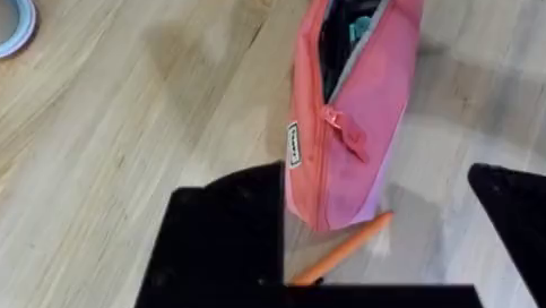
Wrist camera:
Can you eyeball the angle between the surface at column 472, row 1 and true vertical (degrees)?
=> 90
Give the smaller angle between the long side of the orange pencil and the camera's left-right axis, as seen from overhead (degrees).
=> 36
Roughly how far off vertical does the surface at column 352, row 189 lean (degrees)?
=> 37
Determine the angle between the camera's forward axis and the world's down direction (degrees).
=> 12
